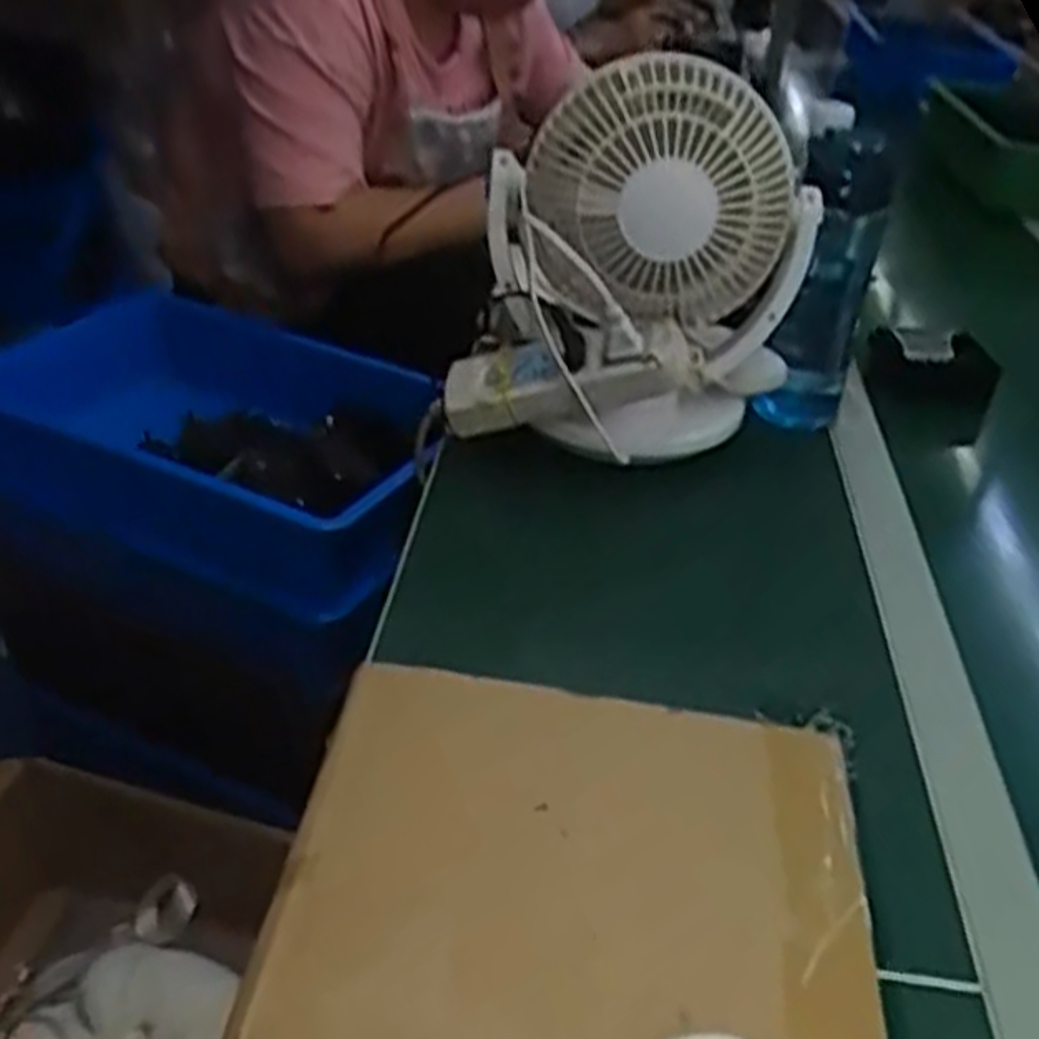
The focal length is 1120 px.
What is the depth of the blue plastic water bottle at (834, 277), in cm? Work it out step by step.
Edge pixels: (861, 125), (794, 429)
True size ~ 25.0 cm
Size in the image = sqrt((861 - 794)**2 + (429 - 125)**2) = 311 px
Depth = focal length * true size / size in the image = 1120 * 25.0 / 311 = 90.0 cm
